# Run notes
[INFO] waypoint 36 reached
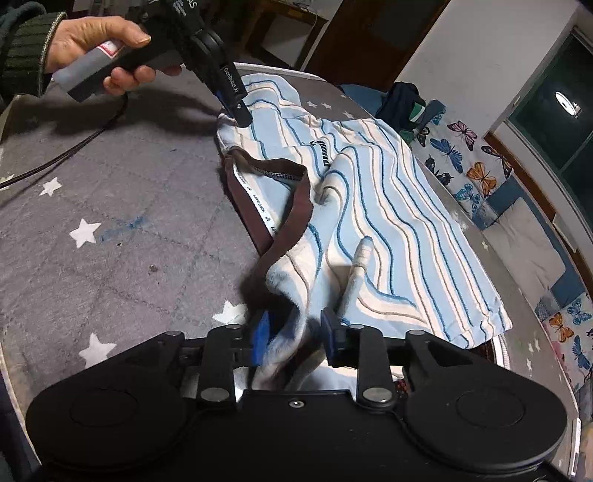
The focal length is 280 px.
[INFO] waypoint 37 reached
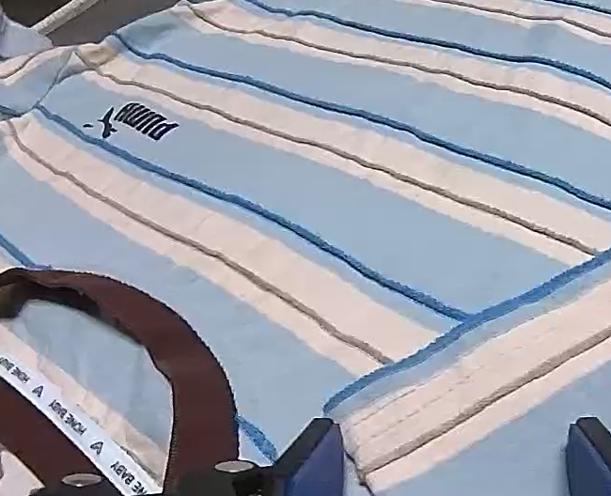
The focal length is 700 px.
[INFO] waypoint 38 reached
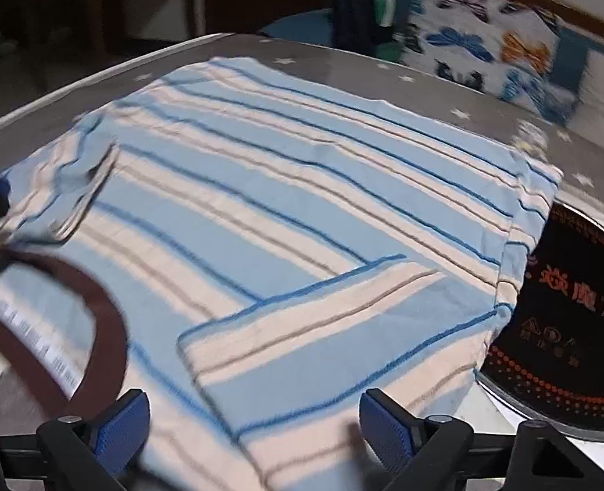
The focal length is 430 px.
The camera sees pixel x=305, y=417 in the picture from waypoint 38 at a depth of 17 cm.
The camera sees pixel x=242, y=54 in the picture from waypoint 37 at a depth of 35 cm.
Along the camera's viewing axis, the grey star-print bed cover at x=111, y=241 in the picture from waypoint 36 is 17 cm out.
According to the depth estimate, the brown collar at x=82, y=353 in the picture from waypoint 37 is 23 cm from the camera.
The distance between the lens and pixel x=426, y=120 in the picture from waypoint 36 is 147 cm.
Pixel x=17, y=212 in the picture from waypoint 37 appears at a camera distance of 30 cm.
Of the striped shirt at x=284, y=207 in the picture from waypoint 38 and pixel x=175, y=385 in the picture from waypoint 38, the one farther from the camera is the striped shirt at x=284, y=207 in the picture from waypoint 38.
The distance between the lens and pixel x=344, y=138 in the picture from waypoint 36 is 37 cm.
